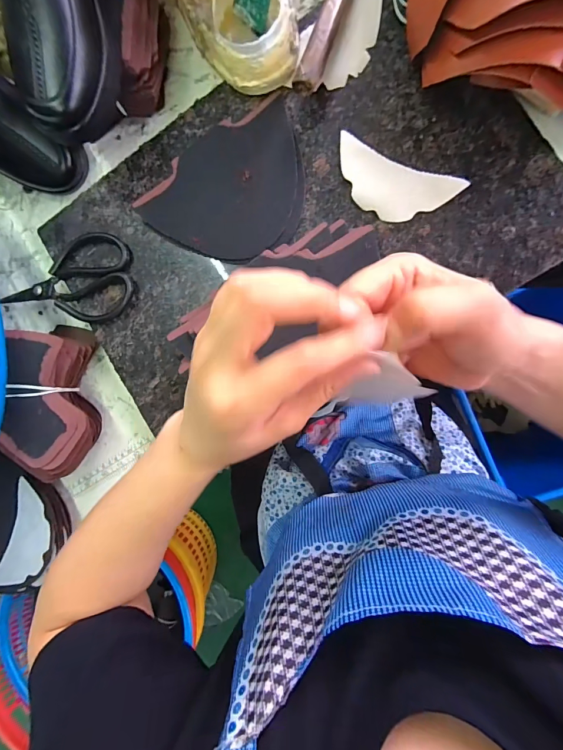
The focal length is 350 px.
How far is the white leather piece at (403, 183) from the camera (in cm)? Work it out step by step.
Edges: (339, 133), (469, 186)
Real span ~ 14.2 cm
Apparent span = sqrt((469 - 339)**2 + (186 - 133)**2) = 140 px
Distance = focal length * real span / apparent span = 350 * 14.2 / 140 = 35.5 cm
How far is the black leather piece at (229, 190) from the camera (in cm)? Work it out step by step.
Edges: (142, 221), (296, 140)
Real span ~ 18.8 cm
Apparent span = sqrt((296 - 142)**2 + (221 - 140)**2) = 174 px
Distance = focal length * real span / apparent span = 350 * 18.8 / 174 = 37.8 cm
